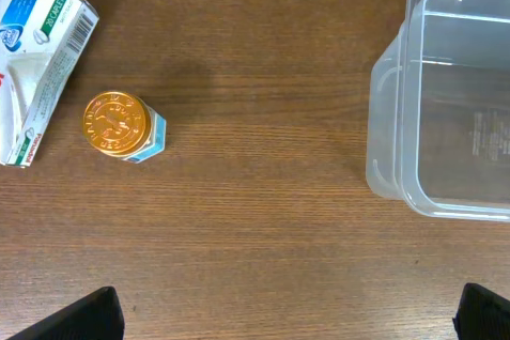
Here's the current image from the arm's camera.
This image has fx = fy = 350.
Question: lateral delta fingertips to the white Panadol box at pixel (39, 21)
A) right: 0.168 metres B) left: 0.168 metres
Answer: B

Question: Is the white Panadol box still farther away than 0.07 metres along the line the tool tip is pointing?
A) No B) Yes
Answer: B

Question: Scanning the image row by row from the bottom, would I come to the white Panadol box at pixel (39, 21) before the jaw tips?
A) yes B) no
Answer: B

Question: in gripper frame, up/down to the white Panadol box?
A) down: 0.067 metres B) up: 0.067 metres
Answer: B

